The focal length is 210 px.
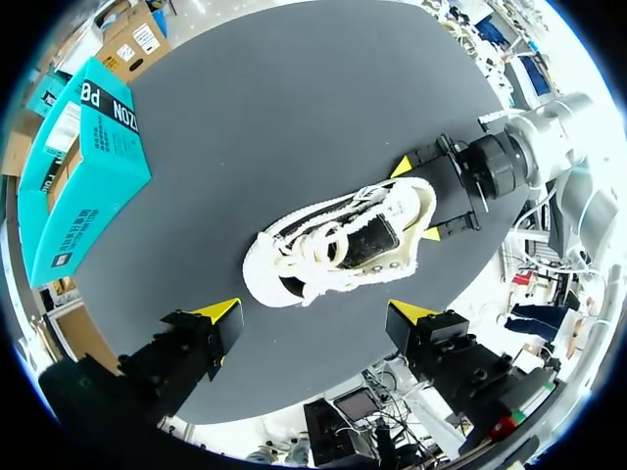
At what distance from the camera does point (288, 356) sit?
0.27 meters

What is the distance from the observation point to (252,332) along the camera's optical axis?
10.40 inches

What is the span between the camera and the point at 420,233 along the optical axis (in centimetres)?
23.0

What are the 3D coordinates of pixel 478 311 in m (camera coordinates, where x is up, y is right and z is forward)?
(-0.729, 1.462, 1.323)

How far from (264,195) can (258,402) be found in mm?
366

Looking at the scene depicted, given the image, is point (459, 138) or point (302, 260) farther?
point (459, 138)

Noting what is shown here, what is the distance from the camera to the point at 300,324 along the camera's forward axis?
274mm

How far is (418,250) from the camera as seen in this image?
0.29m

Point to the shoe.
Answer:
[338, 245]

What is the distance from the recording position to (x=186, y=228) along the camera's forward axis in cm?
24.3

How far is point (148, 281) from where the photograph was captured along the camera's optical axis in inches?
9.29

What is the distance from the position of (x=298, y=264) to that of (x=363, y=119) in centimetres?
22.8

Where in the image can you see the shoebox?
(83, 166)

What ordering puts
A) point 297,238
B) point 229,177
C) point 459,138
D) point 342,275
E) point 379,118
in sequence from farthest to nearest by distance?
point 459,138 > point 379,118 > point 229,177 > point 297,238 > point 342,275

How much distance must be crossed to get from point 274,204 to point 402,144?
21.1cm

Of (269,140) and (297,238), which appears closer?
(297,238)

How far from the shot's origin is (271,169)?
10.08 inches

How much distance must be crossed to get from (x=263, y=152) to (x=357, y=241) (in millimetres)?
166

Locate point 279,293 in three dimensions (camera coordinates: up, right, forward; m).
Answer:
(-0.069, -0.039, 0.219)
